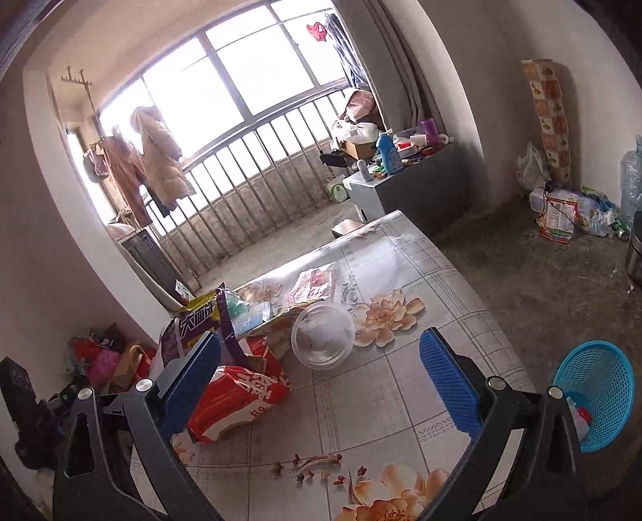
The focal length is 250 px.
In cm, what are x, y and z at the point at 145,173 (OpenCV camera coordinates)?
(-152.5, -80.9, 167.1)

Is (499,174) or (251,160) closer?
(499,174)

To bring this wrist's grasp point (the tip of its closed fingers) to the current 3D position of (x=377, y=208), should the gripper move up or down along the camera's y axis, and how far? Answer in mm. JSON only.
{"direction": "up", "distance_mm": 301}

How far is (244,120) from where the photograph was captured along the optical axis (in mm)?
2088

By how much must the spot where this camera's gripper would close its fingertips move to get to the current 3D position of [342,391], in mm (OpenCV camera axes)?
(28, 113, 136)

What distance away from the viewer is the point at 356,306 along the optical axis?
1.227 feet

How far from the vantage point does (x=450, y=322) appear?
26.6 cm

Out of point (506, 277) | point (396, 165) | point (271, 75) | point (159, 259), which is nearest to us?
point (506, 277)

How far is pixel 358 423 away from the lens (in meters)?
0.22

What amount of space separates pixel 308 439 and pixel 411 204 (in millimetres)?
1080

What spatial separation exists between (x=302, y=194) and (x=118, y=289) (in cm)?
186.3

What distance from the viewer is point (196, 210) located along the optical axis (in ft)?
7.44

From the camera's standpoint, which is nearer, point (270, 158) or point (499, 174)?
point (499, 174)

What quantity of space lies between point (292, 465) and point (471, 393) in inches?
9.52

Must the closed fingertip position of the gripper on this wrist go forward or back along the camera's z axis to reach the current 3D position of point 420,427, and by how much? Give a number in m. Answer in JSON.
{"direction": "forward", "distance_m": 0.058}

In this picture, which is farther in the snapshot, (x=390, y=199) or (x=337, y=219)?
(x=337, y=219)

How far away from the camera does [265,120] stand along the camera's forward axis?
199.5 centimetres

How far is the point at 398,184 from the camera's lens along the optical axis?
1021 mm

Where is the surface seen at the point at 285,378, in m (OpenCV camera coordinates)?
(-0.046, 0.156, 0.314)

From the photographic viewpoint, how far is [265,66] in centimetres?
187.4

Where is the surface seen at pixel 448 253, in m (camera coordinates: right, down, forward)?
(0.616, -0.057, 1.056)

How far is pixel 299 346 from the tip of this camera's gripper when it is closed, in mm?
168

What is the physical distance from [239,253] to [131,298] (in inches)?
55.47

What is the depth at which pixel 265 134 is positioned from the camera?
2.06 metres

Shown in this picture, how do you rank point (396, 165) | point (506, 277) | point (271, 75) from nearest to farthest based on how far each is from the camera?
1. point (506, 277)
2. point (396, 165)
3. point (271, 75)

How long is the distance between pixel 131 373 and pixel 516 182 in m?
2.37

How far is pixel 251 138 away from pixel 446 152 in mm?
1756
